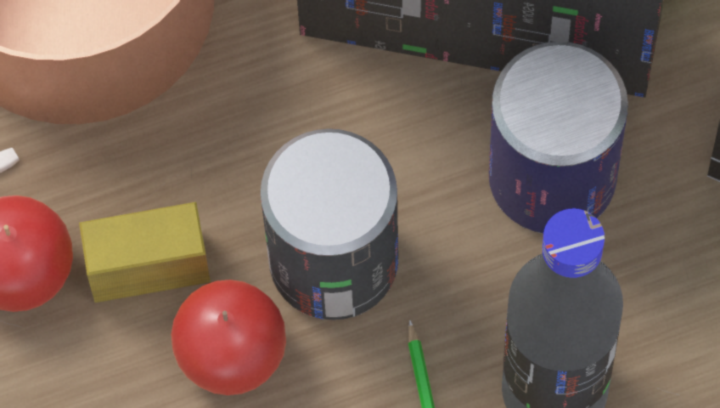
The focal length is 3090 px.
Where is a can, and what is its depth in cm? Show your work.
Location: (331, 223)
Opposite edges: (264, 226), (397, 222)
Apparent size = sqrt((397 - 264)^2 + (226 - 222)^2) = 133 px
Actual size: about 7.3 cm
Distance from the camera = focal length * actual size / apparent size = 3090 * 7.3 / 133 = 169.6 cm
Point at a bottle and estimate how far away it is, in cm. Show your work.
Location: (563, 320)
Opposite edges: (508, 305), (621, 314)
Apparent size = sqrt((621 - 508)^2 + (314 - 305)^2) = 113 px
Actual size: about 5.9 cm
Distance from the camera = focal length * actual size / apparent size = 3090 * 5.9 / 113 = 161.3 cm
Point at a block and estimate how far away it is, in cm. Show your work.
Location: (144, 252)
Opposite edges: (86, 262), (203, 242)
Apparent size = sqrt((203 - 86)^2 + (262 - 242)^2) = 119 px
Actual size: about 6.6 cm
Distance from the camera = focal length * actual size / apparent size = 3090 * 6.6 / 119 = 171.4 cm
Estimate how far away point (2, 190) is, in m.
1.79
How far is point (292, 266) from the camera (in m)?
1.70
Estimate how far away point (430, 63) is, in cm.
182.0
